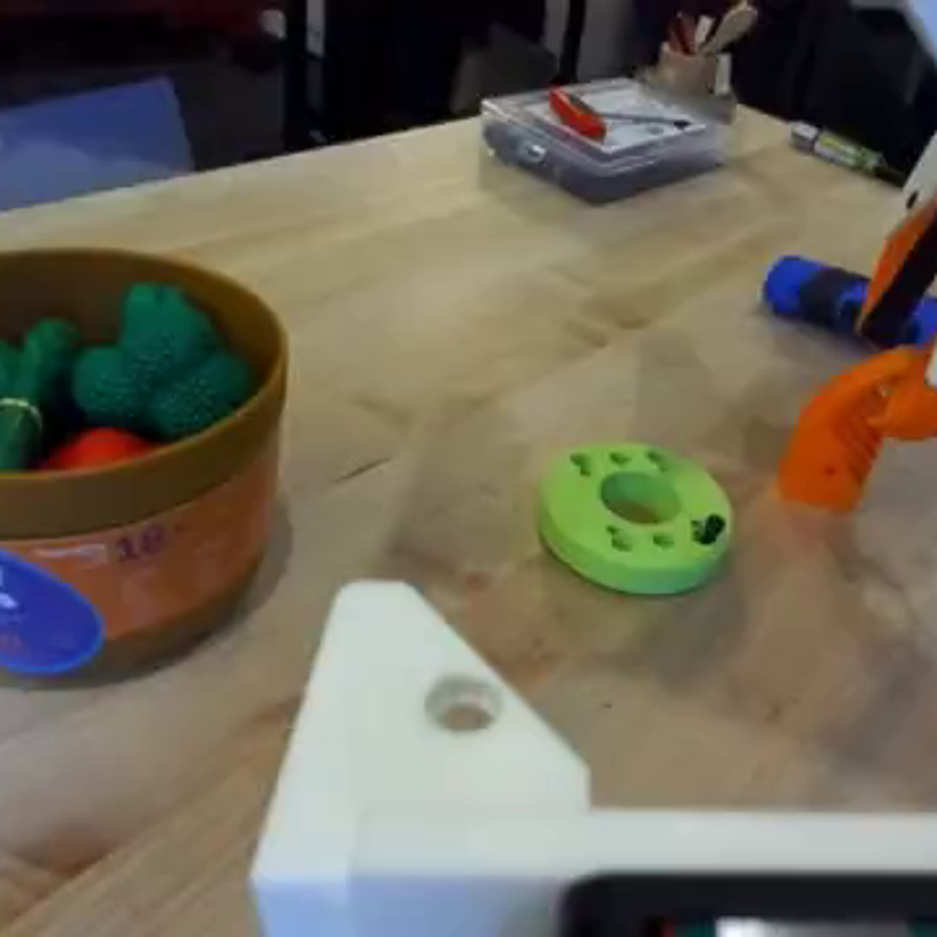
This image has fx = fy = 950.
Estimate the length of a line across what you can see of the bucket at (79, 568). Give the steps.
Actual size ≈ 15.6 cm
Edges: (41, 251), (41, 675)
Apparent size = 675 - 251 = 424 px
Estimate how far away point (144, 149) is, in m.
1.566
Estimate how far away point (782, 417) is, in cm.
54.7
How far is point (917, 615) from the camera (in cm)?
43.3
